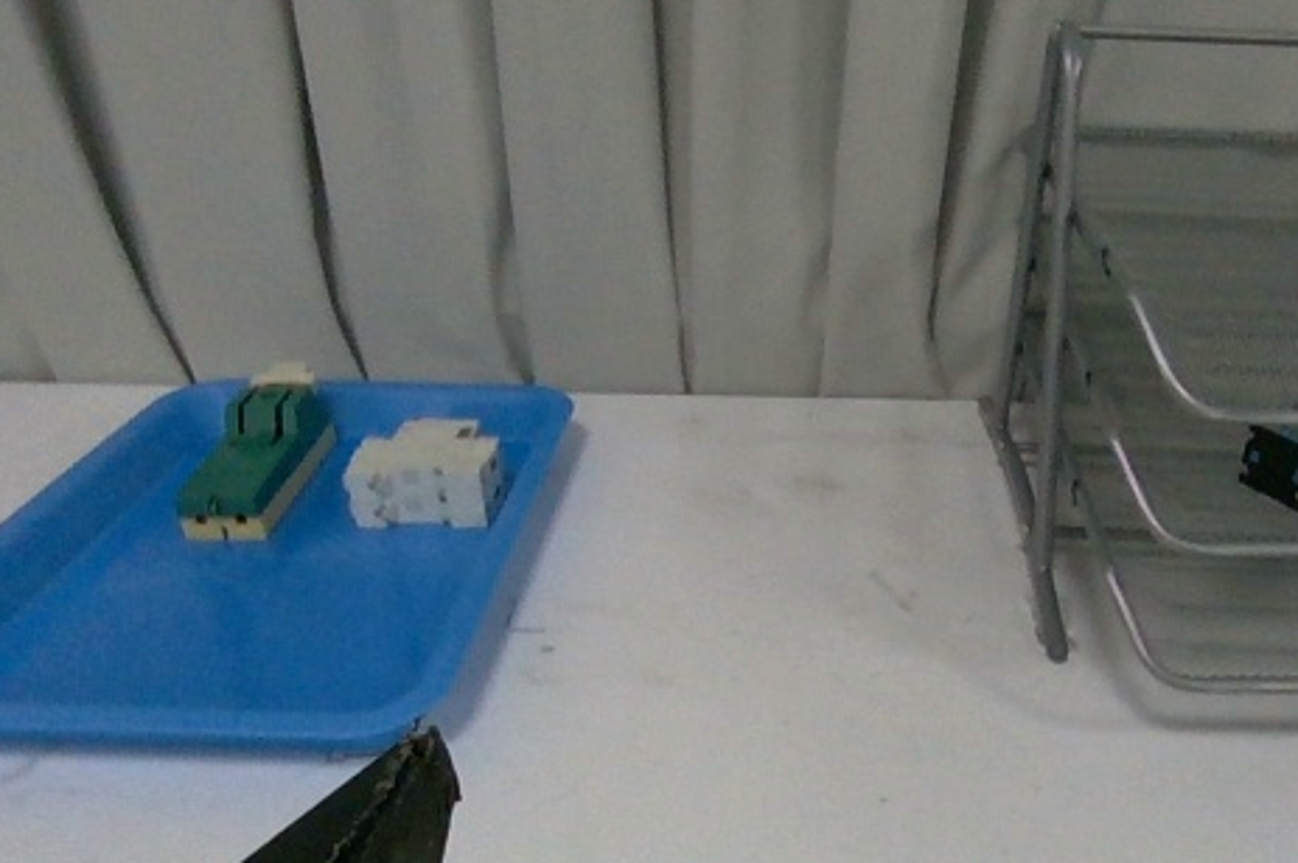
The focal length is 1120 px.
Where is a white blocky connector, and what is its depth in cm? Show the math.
Pixel: (427, 472)
Endpoints: (346, 473), (503, 473)
Size in the image = 503 − 346 = 157 px
Actual size ≈ 8.5 cm
Depth = focal length × actual size / size in the image = 1120 × 8.5 / 157 = 60.6 cm
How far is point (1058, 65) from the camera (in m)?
0.52
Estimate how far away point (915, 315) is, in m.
0.73
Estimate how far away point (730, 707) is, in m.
0.51
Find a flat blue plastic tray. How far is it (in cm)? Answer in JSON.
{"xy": [91, 637], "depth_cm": 54.2}
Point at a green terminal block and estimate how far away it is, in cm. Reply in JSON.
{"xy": [253, 455], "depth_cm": 63.6}
